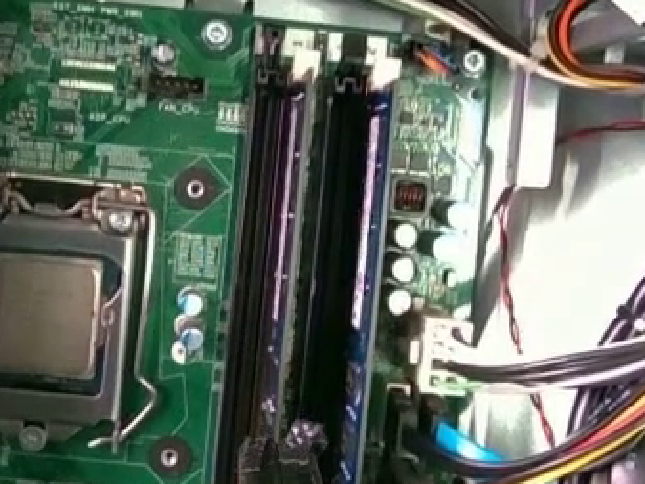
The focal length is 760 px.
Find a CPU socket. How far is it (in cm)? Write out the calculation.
Pixel: (56, 255)
Edge pixels: (47, 438), (63, 180)
Apparent span = sqrt((63 - 47)**2 + (438 - 180)**2) = 258 px
Real span ~ 7.1 cm
Distance from the camera = focal length * real span / apparent span = 760 * 7.1 / 258 = 20.9 cm
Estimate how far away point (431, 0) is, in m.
0.21
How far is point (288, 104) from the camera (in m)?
0.20
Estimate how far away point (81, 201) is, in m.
0.21
